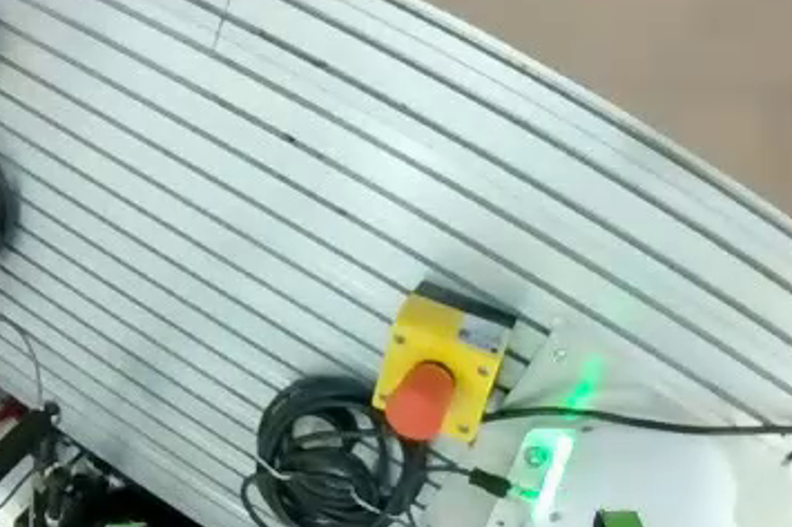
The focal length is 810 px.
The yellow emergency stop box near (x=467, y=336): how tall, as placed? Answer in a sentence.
I'd say 0.060 m.

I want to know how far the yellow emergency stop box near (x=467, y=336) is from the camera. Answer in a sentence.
Its depth is about 0.518 m.

